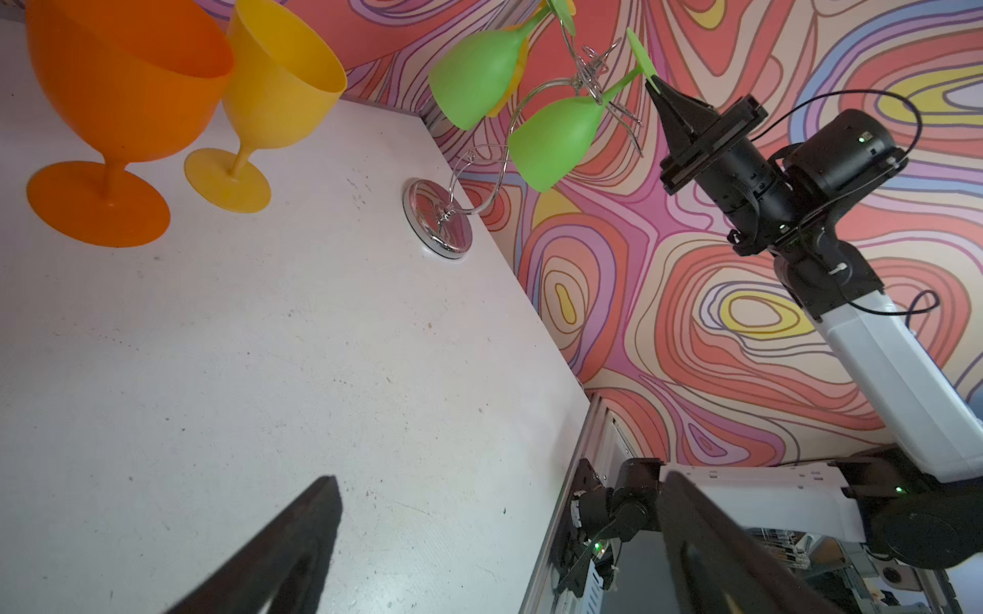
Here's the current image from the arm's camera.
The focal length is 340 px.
Prompt: Is the orange goblet at 131,65 positioned right of where the gripper is?
Response: Nope

Prompt: is the orange goblet at 131,65 closer to the camera than the yellow goblet at 288,82 or farther? one word please
Response: Closer

Prompt: Which way, right or left, should the yellow goblet at 288,82 be shifted to be centred horizontally in the image?
Response: Right

